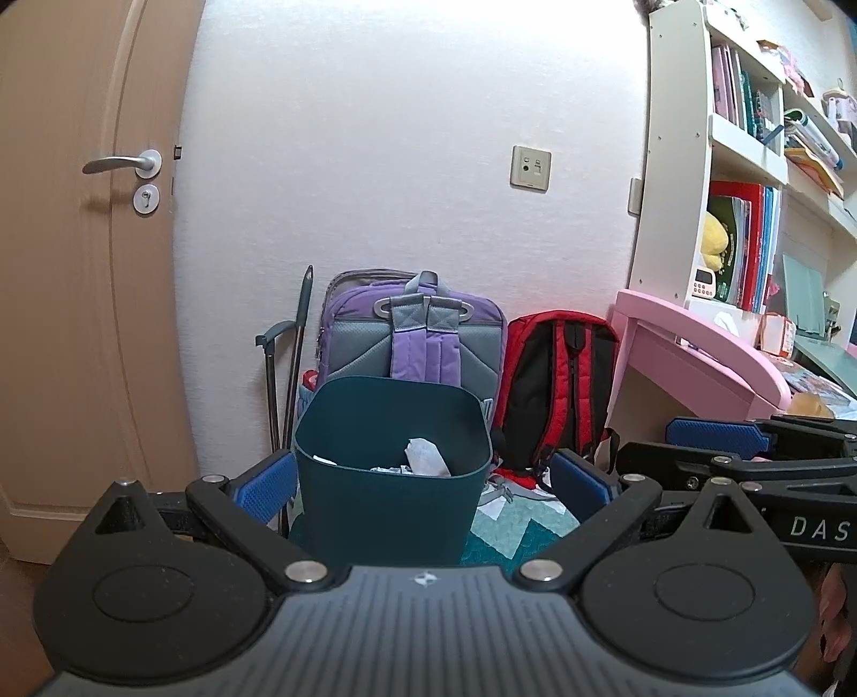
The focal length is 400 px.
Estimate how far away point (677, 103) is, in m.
0.598
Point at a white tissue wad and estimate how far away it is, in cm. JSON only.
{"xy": [423, 455], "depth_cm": 58.9}
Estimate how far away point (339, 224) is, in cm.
73.3
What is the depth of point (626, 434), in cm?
102.2
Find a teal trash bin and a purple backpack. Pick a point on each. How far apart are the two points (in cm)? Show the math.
Teal trash bin: at (379, 519), depth ≈ 40.8 cm
Purple backpack: at (388, 323), depth ≈ 59.9 cm
Difference in the image plane ≈ 22.6 cm
Depth difference = 59.9 − 40.8 = 19.1 cm
Distance = √(difference in the image plane² + depth difference²) = √(22.6² + 19.1²) = 29.6 cm
